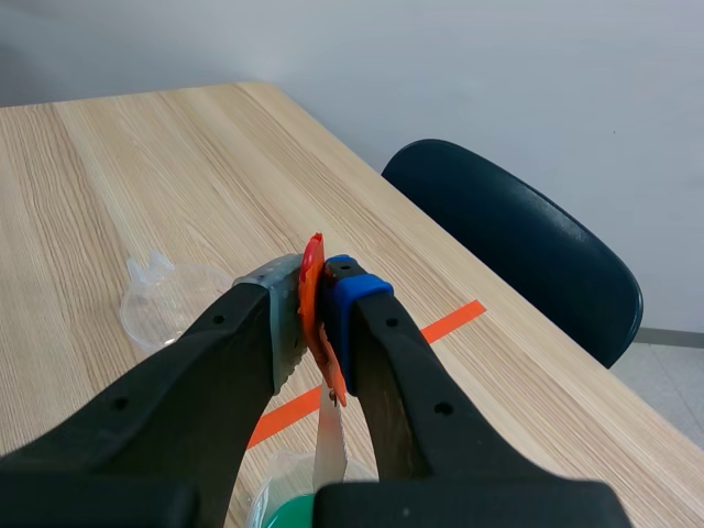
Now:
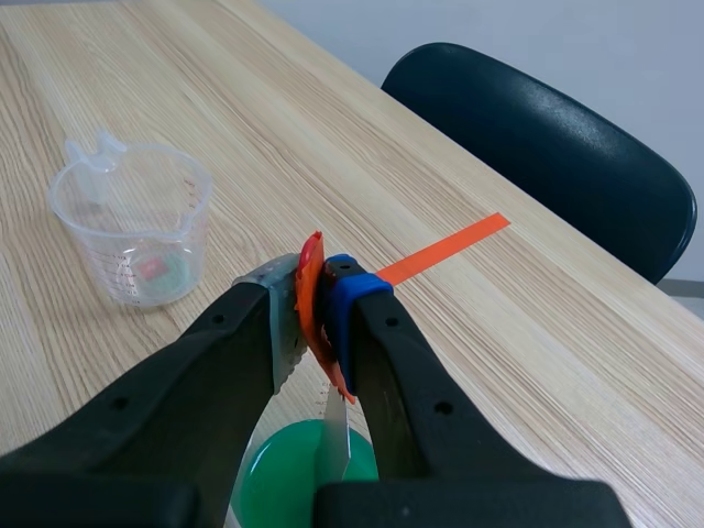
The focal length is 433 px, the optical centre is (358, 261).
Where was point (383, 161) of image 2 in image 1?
[380, 250]
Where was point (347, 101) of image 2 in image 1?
[351, 190]
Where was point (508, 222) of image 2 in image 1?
[484, 309]
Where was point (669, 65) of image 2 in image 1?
[647, 142]
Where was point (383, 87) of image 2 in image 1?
[383, 174]
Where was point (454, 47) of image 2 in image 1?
[446, 144]
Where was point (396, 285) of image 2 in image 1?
hidden
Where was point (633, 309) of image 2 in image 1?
[586, 392]
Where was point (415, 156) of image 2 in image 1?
[407, 245]
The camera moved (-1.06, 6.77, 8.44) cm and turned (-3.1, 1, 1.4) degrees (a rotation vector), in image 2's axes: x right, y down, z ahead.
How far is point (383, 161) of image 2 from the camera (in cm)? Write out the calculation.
In image 1: (380, 250)
Lens distortion: small
Without the rotation = (380, 250) rotated by (3.1, -1, -1.4) degrees = (372, 226)
Disparity in y = 226 - 161 = 65 px
Pixels from centre = 226 - 261 = -35 px
Depth = (focal length · move down - pixels from centre · move ahead) / disparity = (433 · 6.77 - (-35) · 8.44) / 65 = (2931.41 - (-295.4)) / 65 = 3226.81 / 65 = 49.6 cm
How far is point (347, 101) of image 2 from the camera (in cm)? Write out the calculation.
In image 1: (351, 190)
Lens distortion: small
Without the rotation = (351, 190) rotated by (3.1, -1, -1.4) degrees = (341, 166)
Disparity in y = 166 - 101 = 65 px
Pixels from centre = 166 - 261 = -95 px
Depth = (focal length · move down - pixels from centre · move ahead) / disparity = (433 · 6.77 - (-95) · 8.44) / 65 = (2931.41 - (-801.8)) / 65 = 3733.21 / 65 = 57.4 cm
